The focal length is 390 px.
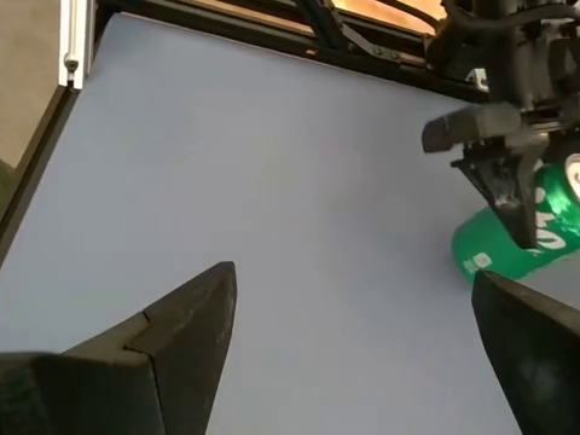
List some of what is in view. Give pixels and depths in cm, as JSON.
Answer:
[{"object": "green can", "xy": [563, 215], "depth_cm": 23.9}]

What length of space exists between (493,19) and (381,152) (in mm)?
156

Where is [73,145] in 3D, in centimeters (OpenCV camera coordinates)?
(-17.5, -5.8, 33.2)

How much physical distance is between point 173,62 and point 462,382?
391 millimetres

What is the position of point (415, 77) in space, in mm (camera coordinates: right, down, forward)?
(144, -161, 440)

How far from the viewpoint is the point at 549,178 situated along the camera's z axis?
9.63 inches

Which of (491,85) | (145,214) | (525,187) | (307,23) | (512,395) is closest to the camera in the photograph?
(512,395)

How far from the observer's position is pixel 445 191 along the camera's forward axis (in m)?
0.390

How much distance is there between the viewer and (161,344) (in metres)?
0.065

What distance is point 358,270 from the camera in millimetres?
334

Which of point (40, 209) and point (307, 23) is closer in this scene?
point (40, 209)

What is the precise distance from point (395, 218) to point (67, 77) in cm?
31.6

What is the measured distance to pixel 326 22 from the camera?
1.297ft

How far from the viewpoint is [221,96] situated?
38.4 centimetres

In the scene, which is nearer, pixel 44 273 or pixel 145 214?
pixel 44 273

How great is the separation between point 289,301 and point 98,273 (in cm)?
14.1

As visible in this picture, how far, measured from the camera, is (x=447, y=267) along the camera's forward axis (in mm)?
352

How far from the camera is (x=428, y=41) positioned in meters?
0.452
